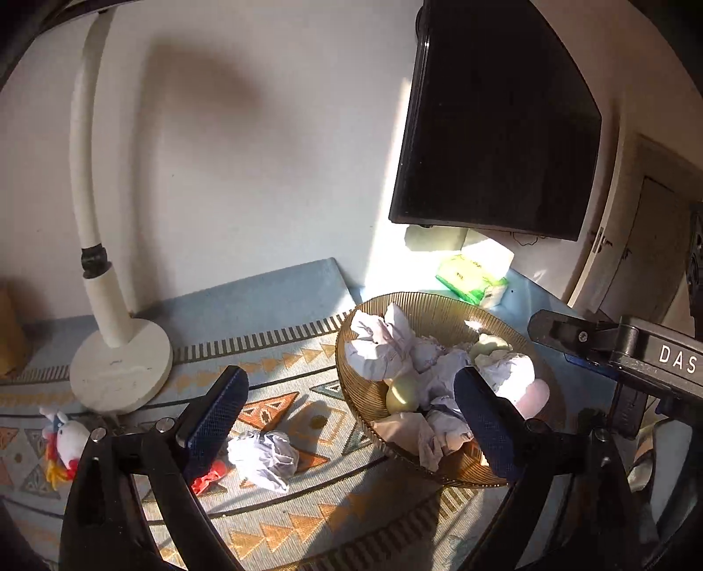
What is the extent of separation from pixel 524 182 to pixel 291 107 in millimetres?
428

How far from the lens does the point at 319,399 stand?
0.271 metres

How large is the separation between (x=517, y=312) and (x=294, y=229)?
467 millimetres

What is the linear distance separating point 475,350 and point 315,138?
1.062 ft

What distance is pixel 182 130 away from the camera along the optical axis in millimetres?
228

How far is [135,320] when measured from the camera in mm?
283

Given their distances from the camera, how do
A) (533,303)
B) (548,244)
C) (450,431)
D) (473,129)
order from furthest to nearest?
(548,244) > (533,303) > (473,129) > (450,431)

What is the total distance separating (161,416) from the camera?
0.206m

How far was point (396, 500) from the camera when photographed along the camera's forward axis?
0.182 meters

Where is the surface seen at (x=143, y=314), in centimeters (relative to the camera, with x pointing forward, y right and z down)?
(30.8, -29.6, 3.1)

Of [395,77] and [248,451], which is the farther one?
[395,77]

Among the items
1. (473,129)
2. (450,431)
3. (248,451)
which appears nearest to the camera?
(248,451)

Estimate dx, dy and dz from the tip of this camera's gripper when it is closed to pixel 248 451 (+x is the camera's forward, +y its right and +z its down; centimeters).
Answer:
(3.9, -7.5, 8.6)

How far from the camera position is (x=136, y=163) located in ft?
0.716

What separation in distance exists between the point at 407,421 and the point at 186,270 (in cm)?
32.7

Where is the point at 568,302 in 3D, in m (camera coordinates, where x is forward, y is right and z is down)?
(1.350, 1.463, 0.066)

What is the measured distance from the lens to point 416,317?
35.3 centimetres

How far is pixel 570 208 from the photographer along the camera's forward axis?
0.580 metres

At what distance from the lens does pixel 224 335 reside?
1.066ft

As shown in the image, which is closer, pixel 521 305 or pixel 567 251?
pixel 521 305

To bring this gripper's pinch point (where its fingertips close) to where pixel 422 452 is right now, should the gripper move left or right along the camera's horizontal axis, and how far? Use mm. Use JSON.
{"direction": "right", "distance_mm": 56}

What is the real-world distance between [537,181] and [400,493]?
58.5 centimetres

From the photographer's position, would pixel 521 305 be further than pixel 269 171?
Yes

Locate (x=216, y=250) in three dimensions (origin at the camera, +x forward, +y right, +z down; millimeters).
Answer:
(332, -178, -58)

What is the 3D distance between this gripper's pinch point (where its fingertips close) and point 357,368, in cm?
9.5

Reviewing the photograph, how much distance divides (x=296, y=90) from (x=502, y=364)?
0.377 meters

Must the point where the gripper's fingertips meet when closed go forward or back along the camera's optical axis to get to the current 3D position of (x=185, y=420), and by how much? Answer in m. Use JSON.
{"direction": "back", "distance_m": 0.062}
